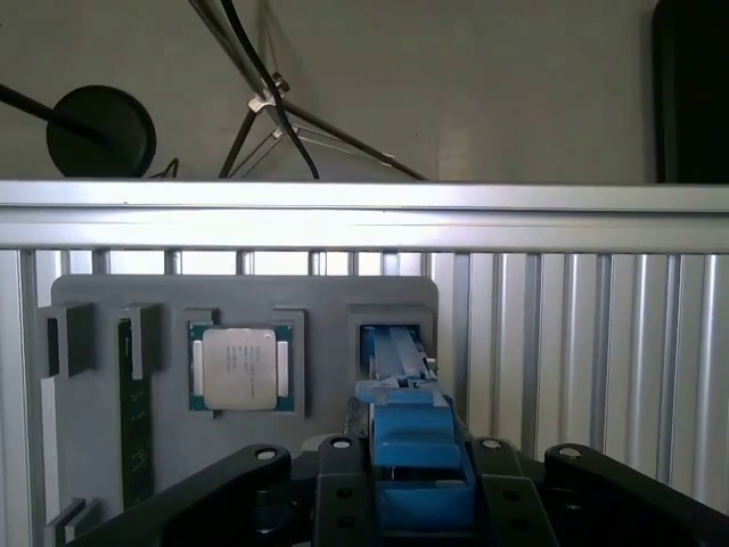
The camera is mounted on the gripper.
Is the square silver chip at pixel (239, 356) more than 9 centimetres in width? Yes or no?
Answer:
No.
